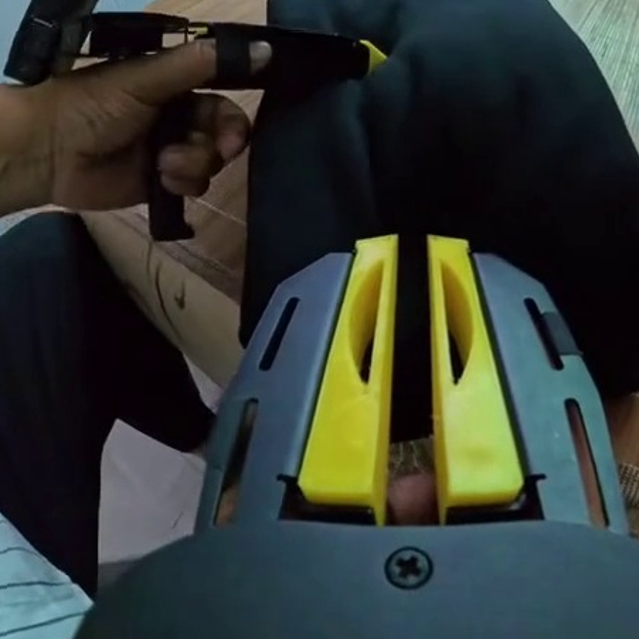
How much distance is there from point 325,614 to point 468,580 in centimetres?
2.0

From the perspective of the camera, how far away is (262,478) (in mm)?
70

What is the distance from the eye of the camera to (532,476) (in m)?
0.060

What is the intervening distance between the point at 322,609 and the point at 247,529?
0.65 inches

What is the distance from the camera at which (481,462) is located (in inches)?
2.51

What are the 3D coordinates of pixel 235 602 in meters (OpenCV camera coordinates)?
(-0.014, 0.040, 0.049)

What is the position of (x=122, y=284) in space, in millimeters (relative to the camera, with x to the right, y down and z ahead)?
(-227, -34, 435)

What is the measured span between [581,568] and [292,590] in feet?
0.131

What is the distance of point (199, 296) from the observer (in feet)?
0.989

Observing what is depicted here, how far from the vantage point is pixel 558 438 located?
2.44 inches

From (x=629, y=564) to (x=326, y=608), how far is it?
0.140ft

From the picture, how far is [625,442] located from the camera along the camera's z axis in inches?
5.70

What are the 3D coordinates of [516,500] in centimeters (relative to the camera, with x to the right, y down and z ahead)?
(3.2, 3.2, 5.9)

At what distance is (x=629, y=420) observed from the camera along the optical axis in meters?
0.148

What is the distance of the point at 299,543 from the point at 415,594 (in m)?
0.018

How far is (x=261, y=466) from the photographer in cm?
7.1

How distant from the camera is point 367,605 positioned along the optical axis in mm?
46

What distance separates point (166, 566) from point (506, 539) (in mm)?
50
